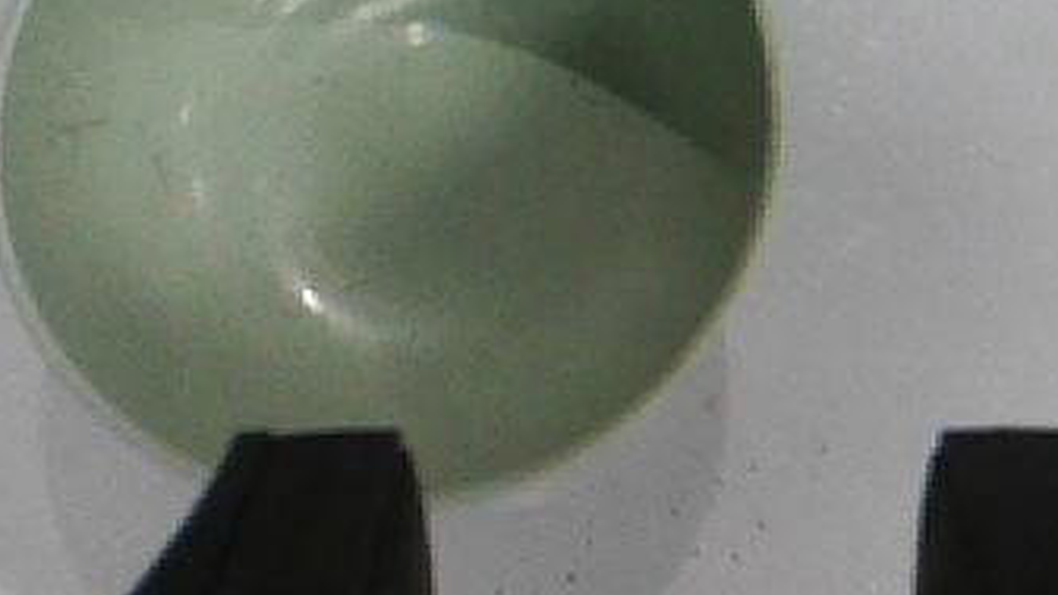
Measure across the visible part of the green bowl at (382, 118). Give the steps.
Physical span ≈ 12.7 cm
Opposite edges: (0, 71), (769, 162)
Apparent span = √((769 − 0)² + (162 − 71)²) = 774 px
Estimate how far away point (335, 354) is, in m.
0.294
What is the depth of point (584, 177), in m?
0.302
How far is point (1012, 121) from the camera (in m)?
0.316
